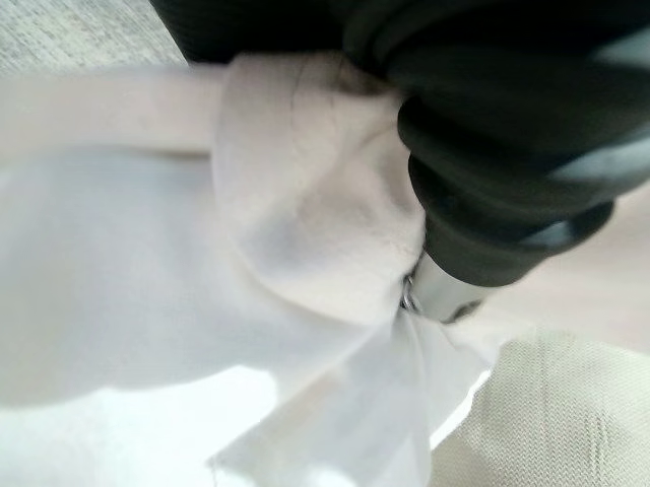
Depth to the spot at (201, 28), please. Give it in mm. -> 64
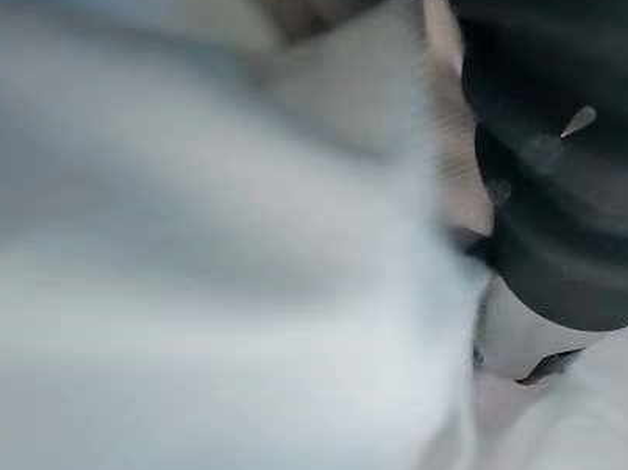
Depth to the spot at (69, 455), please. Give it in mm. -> 81
